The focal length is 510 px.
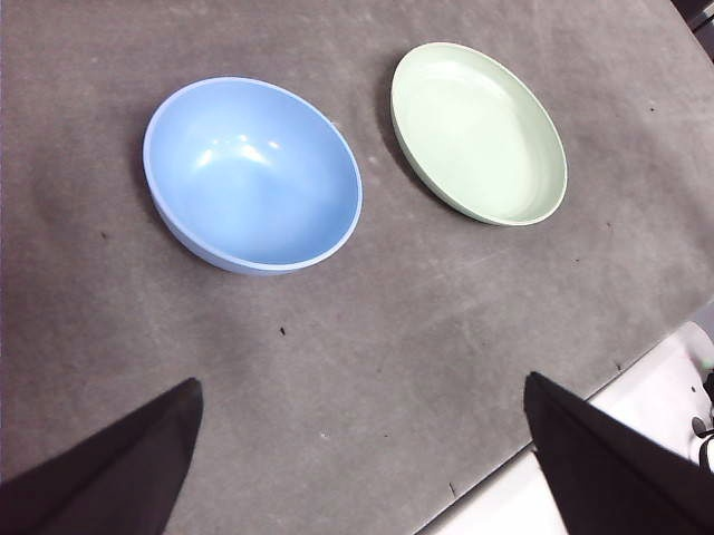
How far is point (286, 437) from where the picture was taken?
313 millimetres

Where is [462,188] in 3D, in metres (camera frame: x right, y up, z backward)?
(0.089, 0.073, -0.466)

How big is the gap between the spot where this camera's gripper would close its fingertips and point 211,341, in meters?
0.215

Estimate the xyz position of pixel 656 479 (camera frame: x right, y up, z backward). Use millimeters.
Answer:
(43, -32, -76)

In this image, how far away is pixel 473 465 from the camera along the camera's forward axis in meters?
0.365

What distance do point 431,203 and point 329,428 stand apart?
0.710 ft

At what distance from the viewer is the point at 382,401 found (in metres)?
0.351

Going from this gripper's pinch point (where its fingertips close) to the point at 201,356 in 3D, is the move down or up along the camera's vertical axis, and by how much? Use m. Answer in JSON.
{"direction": "down", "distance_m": 0.024}

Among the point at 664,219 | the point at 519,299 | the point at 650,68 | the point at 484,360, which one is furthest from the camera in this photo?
the point at 650,68

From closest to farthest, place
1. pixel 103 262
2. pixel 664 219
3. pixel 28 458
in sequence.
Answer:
pixel 28 458
pixel 103 262
pixel 664 219

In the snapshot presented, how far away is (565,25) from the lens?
2.243 ft

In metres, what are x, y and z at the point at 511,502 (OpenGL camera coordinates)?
(0.105, -0.169, -0.367)

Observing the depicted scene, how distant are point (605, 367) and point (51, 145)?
0.470 metres

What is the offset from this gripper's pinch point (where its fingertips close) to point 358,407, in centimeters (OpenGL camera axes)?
(-0.5, -6.4, -21.9)

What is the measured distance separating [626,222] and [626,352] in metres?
0.163

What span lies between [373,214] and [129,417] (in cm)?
32.5

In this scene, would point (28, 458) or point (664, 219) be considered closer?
point (28, 458)

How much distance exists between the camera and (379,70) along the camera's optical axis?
0.483 meters

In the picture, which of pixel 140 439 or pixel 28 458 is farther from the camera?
pixel 28 458

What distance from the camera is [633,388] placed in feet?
1.535

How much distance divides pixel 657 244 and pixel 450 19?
0.347m

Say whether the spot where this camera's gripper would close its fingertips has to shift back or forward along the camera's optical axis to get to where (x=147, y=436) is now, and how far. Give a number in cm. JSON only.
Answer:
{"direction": "back", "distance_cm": 2.7}

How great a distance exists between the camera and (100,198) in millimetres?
318

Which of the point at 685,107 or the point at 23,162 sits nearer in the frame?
the point at 23,162

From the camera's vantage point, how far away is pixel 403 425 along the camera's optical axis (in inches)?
13.86

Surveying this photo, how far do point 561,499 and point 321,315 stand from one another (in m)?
0.263

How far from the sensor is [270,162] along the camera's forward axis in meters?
0.368
